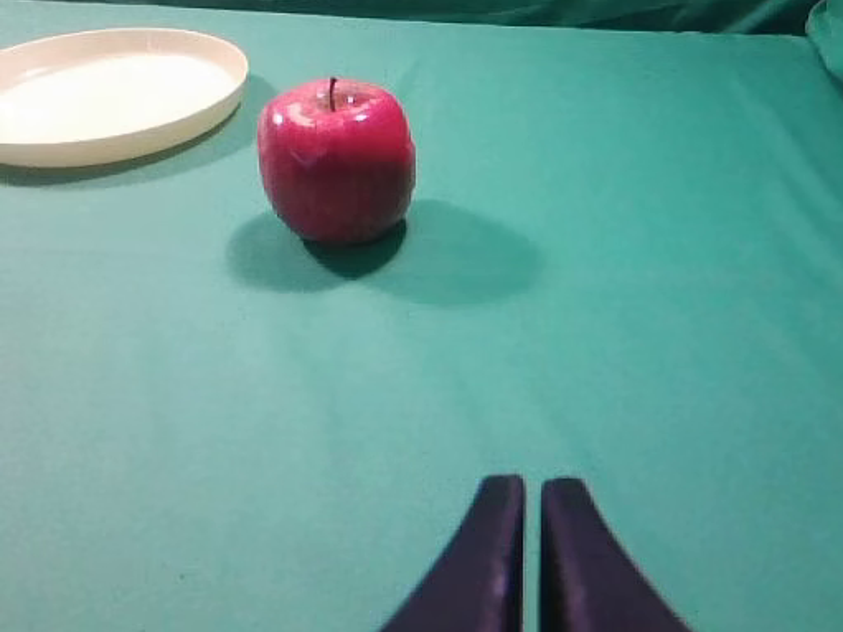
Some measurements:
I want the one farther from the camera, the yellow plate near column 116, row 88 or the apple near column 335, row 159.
The yellow plate is the farther one.
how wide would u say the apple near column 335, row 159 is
My estimate is 7.2 centimetres.
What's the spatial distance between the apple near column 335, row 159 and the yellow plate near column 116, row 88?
That's roughly 27.7 centimetres.
